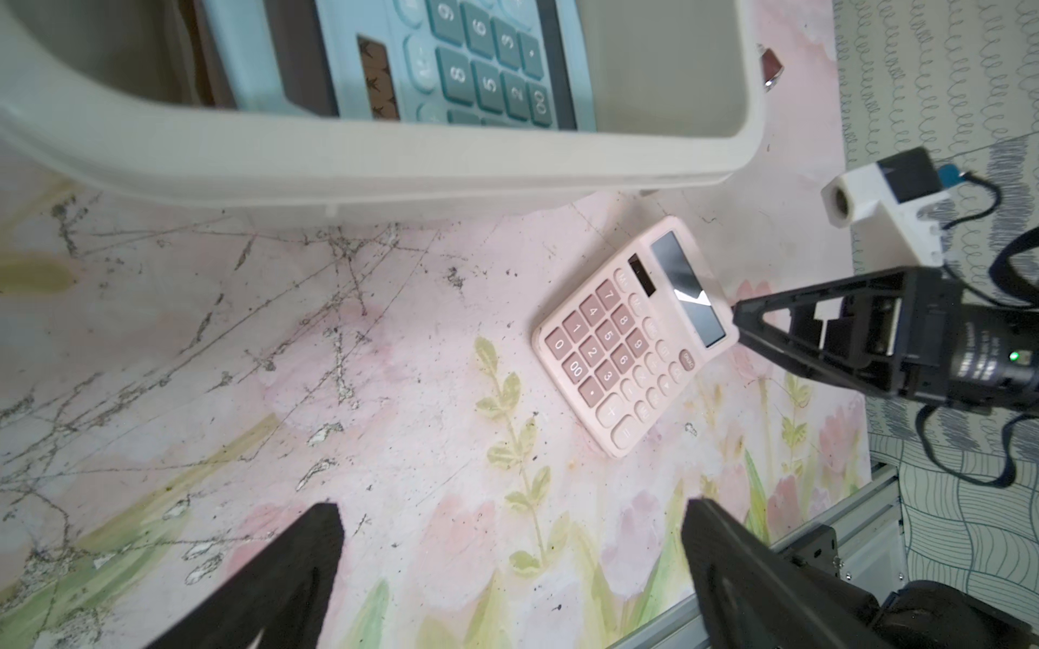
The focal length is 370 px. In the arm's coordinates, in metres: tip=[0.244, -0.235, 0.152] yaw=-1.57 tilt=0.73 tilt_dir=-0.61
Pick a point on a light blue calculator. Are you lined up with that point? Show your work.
Light blue calculator: pixel (445, 61)
Where the gripper would land if it went straight down: (406, 431)
Gap right in the image ≈ -0.012 m (measured in the arm's xy plane; from this camera angle, the point appears right of the landing spot)
Gap up in the image ≈ 0.143 m
Image right, in the arm's axes = (cos(yaw), sin(yaw)) = (cos(-1.57), sin(-1.57)) = (0.001, -1.000)
Image up, in the arm's axes = (-sin(yaw), cos(yaw)) = (1.000, 0.001)
Move = gap right × image right + gap up × image up = -0.012 × (0.001, -1.000) + 0.143 × (1.000, 0.001) = (0.143, 0.012) m
New position = tip + move = (0.244, -0.235) + (0.143, 0.012) = (0.387, -0.223) m
Length of the move = √(0.143² + 0.012²) = 0.144 m
Lined up (within 0.02 m)? 0.144 ≥ 0.02, so no
